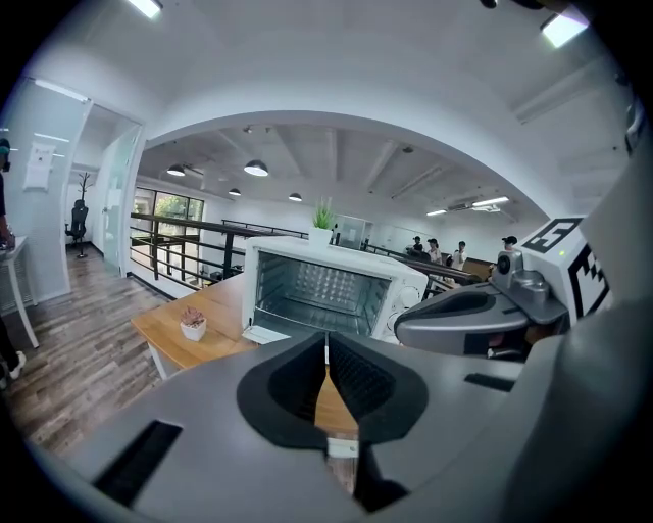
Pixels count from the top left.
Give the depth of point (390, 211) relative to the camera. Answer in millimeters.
The depth is 5406 mm.
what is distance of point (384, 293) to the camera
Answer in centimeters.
Roughly 34 cm from the viewpoint.
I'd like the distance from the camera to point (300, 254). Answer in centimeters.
I'd say 32 cm.
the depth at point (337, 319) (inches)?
It's 21 in away.
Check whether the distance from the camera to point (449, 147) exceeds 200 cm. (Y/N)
N
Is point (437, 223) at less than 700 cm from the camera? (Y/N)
Y
